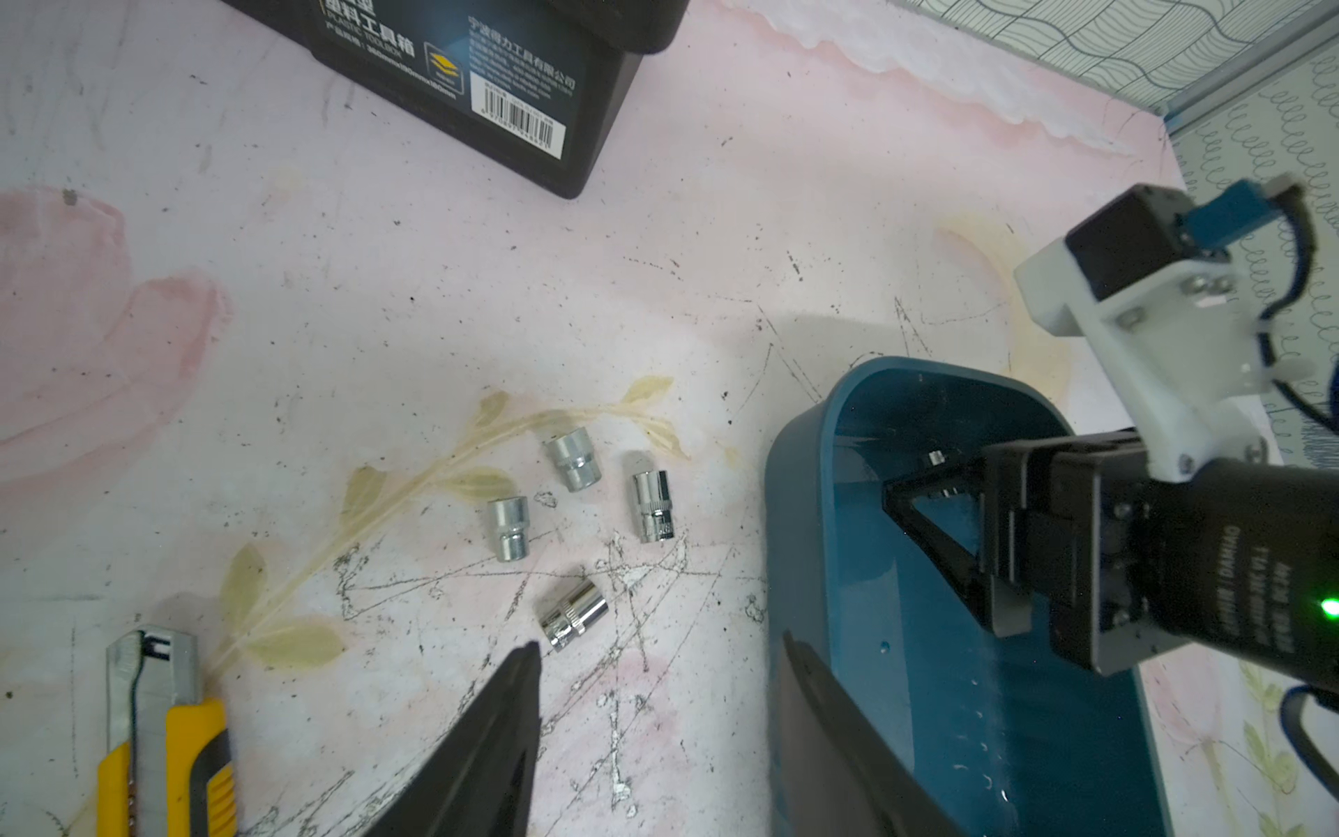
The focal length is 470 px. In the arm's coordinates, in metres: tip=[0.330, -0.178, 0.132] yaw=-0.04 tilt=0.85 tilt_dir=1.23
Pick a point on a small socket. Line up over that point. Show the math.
Small socket: pixel (569, 448)
Spot straight below the gripper: (573, 627)
Error right in the picture ≈ -0.008 m
Error up in the picture ≈ 0.068 m
Picture right, in the arm's axes = (cos(yaw), sin(yaw)) = (cos(-0.04), sin(-0.04)) = (0.999, -0.040)
Picture up, in the arm's axes = (-sin(yaw), cos(yaw)) = (0.040, 0.999)
Move = error right · picture right + error up · picture up = -0.008 · (0.999, -0.040) + 0.068 · (0.040, 0.999) = (-0.005, 0.068) m
Goal = tip + move = (0.330, -0.178) + (-0.005, 0.068) = (0.325, -0.110) m
Length of the move = √((-0.005)² + 0.068²) = 0.068 m
Already lined up (within 0.02 m)? 0.068 ≥ 0.02, so no
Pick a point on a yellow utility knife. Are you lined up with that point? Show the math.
Yellow utility knife: pixel (164, 771)
Spot straight below the gripper: (573, 627)
Error right in the picture ≈ -0.119 m
Error up in the picture ≈ -0.033 m
Picture right, in the arm's axes = (cos(yaw), sin(yaw)) = (cos(-0.04), sin(-0.04)) = (0.999, -0.040)
Picture up, in the arm's axes = (-sin(yaw), cos(yaw)) = (0.040, 0.999)
Move = error right · picture right + error up · picture up = -0.119 · (0.999, -0.040) + (-0.033) · (0.040, 0.999) = (-0.120, -0.028) m
Goal = tip + move = (0.330, -0.178) + (-0.120, -0.028) = (0.210, -0.206) m
Length of the move = √((-0.120)² + (-0.028)²) = 0.123 m
Lined up (within 0.02 m)? 0.123 ≥ 0.02, so no
